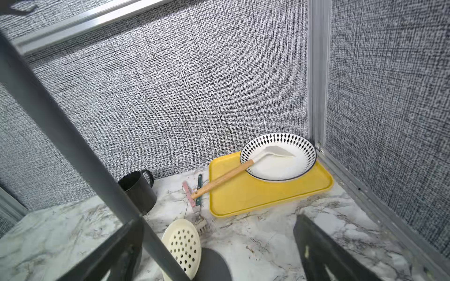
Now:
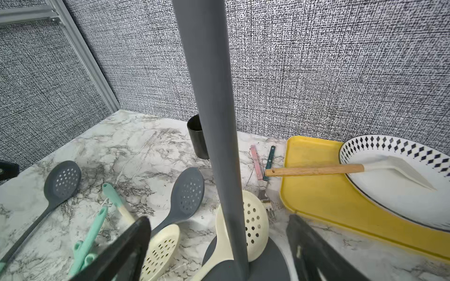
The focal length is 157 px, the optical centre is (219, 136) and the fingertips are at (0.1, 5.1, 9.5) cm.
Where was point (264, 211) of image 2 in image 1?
[195, 229]
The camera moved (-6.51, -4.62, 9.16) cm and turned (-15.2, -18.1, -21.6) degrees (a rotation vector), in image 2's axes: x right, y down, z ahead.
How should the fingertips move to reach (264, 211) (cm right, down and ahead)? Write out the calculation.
In image 1: (195, 229)
Lens distortion: small
Without the rotation = (195, 229) rotated by (15.2, 18.1, 21.6) degrees = (223, 174)
Shift in x = 223 - 264 = -41 px
Pixels from centre = 223 - 219 = 4 px
Depth = (focal length × move right - pixels from centre × move ahead) / shift = (157 × (-6.51) - 4 × 9.16) / (-41) = (-1022.07 - 36.64) / (-41) = -1058.71 / (-41) = 25.8 cm
Right of the camera ≈ 7.5 cm
Down from the camera ≈ 11.6 cm
Offset = (right, down, depth) - fingertips = (7.5, 11.6, 25.8) - (0.1, 5.1, 9.5) = (7.4, 6.5, 16.3) cm
If I closed now, would that point be between the fingertips? no
